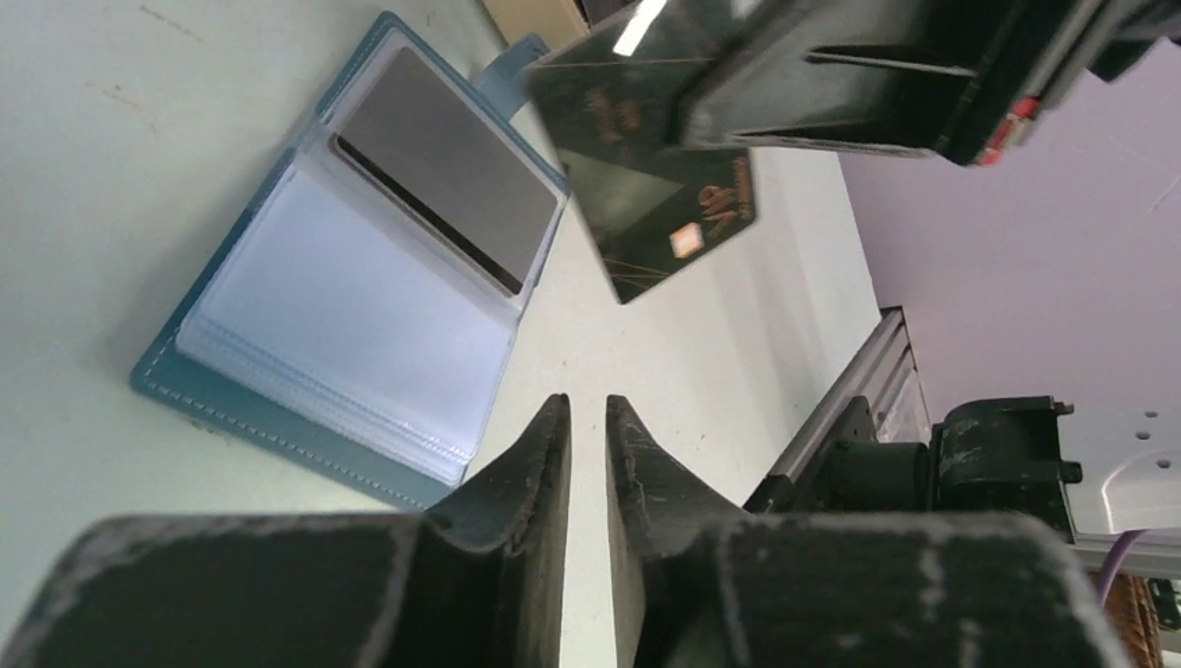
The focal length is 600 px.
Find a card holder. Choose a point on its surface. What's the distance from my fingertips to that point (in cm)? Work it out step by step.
Where the fingertips would meet: pixel (587, 407), depth ≈ 14.9 cm
Card holder: pixel (330, 351), depth ≈ 17.5 cm
Forward = object depth - fingertip depth = 17.5 - 14.9 = 2.6 cm
Right of the fingertips ≈ -7.6 cm
Down from the fingertips ≈ -1.3 cm
Total distance = √(forward² + right² + down²) = √(2.6² + (-7.6)² + (-1.3)²) = 8.1 cm
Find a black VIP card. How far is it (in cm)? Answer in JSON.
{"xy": [666, 195], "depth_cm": 16.8}
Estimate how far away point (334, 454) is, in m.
0.176
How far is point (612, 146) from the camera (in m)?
0.150
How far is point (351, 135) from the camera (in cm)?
19.6
